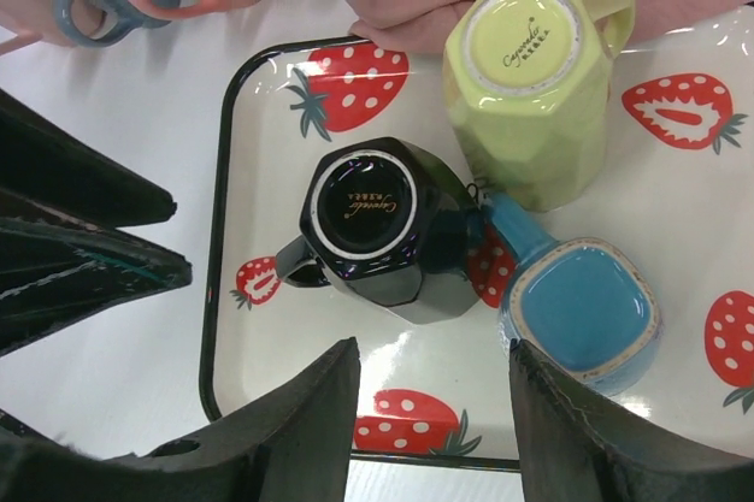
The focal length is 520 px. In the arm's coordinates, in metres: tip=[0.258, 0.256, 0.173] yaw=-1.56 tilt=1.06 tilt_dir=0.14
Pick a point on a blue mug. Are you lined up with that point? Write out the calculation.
Blue mug: at (581, 307)
Spot straight below the gripper: (498, 361)
Offset right in the image ≈ 0.044 m
Offset up in the image ≈ 0.018 m
Image right, in the arm's axes = (cos(yaw), sin(yaw)) = (cos(-1.56), sin(-1.56)) = (0.011, -1.000)
Image up, in the arm's axes = (-sin(yaw), cos(yaw)) = (1.000, 0.011)
Move = offset right × image right + offset up × image up = 0.044 × (0.011, -1.000) + 0.018 × (1.000, 0.011) = (0.018, -0.044) m
Goal = tip + move = (0.258, 0.256) + (0.018, -0.044) = (0.276, 0.212) m
Distance to move = √(0.018² + (-0.044)²) = 0.048 m
Lined up (within 0.02 m)? 0.048 ≥ 0.02, so no
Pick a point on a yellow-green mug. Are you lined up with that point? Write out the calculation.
Yellow-green mug: at (531, 48)
Spot straight below the gripper: (498, 361)
Offset right in the image ≈ 0.029 m
Offset up in the image ≈ 0.122 m
Image right, in the arm's axes = (cos(yaw), sin(yaw)) = (cos(-1.56), sin(-1.56)) = (0.011, -1.000)
Image up, in the arm's axes = (-sin(yaw), cos(yaw)) = (1.000, 0.011)
Move = offset right × image right + offset up × image up = 0.029 × (0.011, -1.000) + 0.122 × (1.000, 0.011) = (0.122, -0.028) m
Goal = tip + move = (0.258, 0.256) + (0.122, -0.028) = (0.380, 0.228) m
Distance to move = √(0.122² + (-0.028)²) = 0.125 m
Lined up (within 0.02 m)? 0.125 ≥ 0.02, so no
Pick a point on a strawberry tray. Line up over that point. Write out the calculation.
Strawberry tray: at (701, 195)
Spot straight below the gripper: (498, 361)
Offset right in the image ≈ 0.116 m
Offset up in the image ≈ 0.091 m
Image right, in the arm's axes = (cos(yaw), sin(yaw)) = (cos(-1.56), sin(-1.56)) = (0.011, -1.000)
Image up, in the arm's axes = (-sin(yaw), cos(yaw)) = (1.000, 0.011)
Move = offset right × image right + offset up × image up = 0.116 × (0.011, -1.000) + 0.091 × (1.000, 0.011) = (0.092, -0.115) m
Goal = tip + move = (0.258, 0.256) + (0.092, -0.115) = (0.350, 0.141) m
Distance to move = √(0.092² + (-0.115)²) = 0.147 m
Lined up already (within 0.02 m)? 0.147 ≥ 0.02, so no
